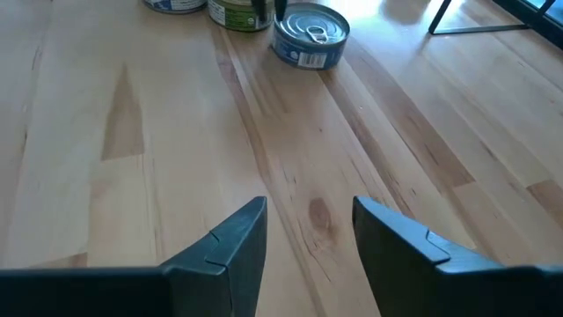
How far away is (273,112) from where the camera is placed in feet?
0.886

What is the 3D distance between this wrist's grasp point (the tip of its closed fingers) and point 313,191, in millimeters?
117

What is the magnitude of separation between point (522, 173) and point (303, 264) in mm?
234

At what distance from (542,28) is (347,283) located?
533 millimetres

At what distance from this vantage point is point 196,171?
221mm

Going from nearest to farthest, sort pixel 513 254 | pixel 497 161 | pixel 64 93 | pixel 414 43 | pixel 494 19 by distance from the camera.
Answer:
pixel 513 254
pixel 64 93
pixel 497 161
pixel 414 43
pixel 494 19

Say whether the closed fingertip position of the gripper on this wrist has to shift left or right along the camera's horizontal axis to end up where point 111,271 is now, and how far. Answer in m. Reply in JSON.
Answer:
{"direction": "left", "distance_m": 0.032}

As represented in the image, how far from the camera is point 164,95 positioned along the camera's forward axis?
0.863ft

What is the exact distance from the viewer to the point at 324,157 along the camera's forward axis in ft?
0.811

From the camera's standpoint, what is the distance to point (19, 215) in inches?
7.22

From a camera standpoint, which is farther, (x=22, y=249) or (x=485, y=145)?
(x=485, y=145)

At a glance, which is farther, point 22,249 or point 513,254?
point 513,254

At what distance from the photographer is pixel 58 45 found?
28.3 cm

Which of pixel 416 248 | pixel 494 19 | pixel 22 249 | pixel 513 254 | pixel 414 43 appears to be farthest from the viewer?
pixel 494 19

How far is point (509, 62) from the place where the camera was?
1.280 feet

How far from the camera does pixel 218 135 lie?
24.5 cm

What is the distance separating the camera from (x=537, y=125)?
1.037 feet

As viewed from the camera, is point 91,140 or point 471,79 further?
point 471,79

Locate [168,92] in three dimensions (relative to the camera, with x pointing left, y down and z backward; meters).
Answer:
(0.112, -0.063, -0.266)

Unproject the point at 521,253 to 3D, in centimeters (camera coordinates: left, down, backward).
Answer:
(-18.1, 7.2, -21.9)

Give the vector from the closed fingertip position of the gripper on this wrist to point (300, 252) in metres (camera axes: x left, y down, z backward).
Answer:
(0.002, 0.045, -0.087)

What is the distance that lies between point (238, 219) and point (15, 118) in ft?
0.834

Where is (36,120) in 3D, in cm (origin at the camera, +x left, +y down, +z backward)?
(20.3, -3.2, -22.8)

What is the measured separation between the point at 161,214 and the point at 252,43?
223 mm

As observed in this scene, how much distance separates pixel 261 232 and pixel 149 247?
0.130 metres

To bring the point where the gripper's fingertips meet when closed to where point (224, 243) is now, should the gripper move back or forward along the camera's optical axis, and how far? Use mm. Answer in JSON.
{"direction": "back", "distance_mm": 42}

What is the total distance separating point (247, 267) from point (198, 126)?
0.644 feet
